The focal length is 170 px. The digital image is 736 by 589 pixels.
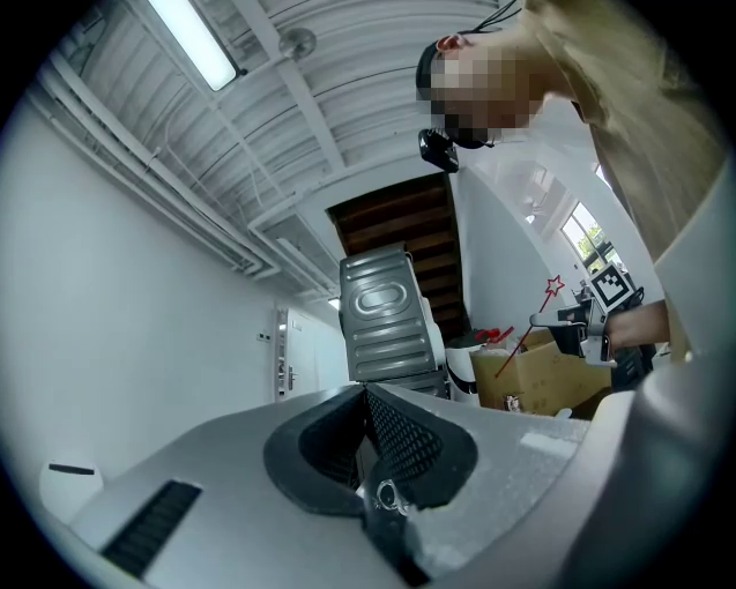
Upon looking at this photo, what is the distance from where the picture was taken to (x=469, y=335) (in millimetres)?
1351

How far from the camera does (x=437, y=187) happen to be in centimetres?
150.6

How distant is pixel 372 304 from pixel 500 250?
3.816 feet

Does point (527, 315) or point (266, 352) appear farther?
point (266, 352)

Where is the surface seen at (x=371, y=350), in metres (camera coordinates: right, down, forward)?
(0.019, 0.307, 0.926)

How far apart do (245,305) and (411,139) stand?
2.485 m

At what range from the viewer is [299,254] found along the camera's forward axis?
1.934 metres

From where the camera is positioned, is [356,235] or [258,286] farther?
[258,286]

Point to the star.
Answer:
(557, 284)

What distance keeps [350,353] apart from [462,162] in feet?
5.900

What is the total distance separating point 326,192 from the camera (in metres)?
1.373

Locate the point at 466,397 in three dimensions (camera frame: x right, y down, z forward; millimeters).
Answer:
(821, 868, 1219)

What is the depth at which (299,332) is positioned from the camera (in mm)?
2554

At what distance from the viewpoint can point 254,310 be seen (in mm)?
1987

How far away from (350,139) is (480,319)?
2402 mm

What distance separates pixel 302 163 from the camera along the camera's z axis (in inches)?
51.14

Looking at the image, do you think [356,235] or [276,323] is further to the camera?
[276,323]

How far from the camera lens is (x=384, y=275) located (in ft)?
3.562
